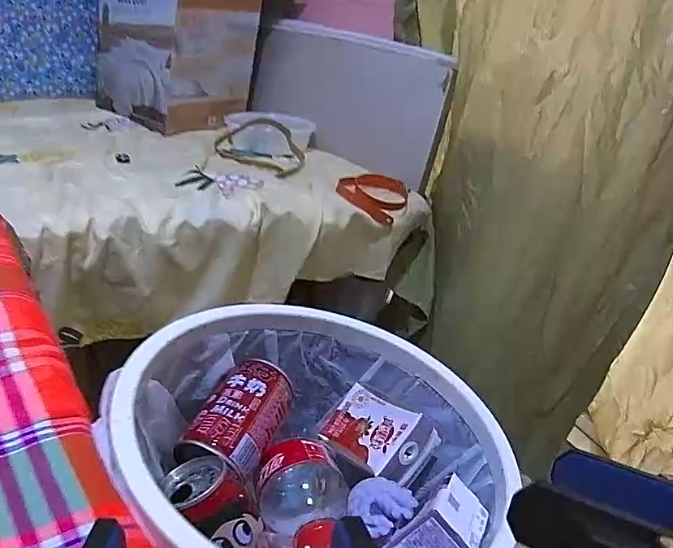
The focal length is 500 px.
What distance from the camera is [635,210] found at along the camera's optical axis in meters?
0.811

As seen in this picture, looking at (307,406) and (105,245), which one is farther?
(105,245)

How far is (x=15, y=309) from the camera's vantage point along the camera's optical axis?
0.902 ft

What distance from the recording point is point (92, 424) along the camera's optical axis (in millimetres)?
223

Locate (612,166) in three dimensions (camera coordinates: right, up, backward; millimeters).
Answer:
(522, 230, -831)

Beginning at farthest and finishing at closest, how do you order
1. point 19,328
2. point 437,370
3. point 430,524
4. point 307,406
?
point 307,406, point 437,370, point 19,328, point 430,524

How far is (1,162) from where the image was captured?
78.0 centimetres

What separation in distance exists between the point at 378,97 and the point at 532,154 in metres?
0.434

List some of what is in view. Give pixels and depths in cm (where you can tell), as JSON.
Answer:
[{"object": "clear bottle", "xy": [303, 487]}, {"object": "bowl", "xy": [266, 129], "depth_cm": 120.6}, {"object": "white trash bin", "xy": [472, 405], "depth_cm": 32.8}, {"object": "orange strap", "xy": [376, 194], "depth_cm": 102.9}, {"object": "yellow cloth", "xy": [88, 198], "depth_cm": 66.8}, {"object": "small carton", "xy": [380, 430], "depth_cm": 32.2}]

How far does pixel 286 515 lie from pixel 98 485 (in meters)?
0.133

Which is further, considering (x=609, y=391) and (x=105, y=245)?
(x=609, y=391)

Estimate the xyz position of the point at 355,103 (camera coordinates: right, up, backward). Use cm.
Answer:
(6.5, 44.9, -127.2)

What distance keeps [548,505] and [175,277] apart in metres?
0.672

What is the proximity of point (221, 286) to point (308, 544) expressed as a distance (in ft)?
1.903

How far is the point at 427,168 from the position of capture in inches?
46.48

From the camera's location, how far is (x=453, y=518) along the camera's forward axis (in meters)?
0.233

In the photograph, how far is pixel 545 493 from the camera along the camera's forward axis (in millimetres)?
121

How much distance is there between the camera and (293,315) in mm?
368
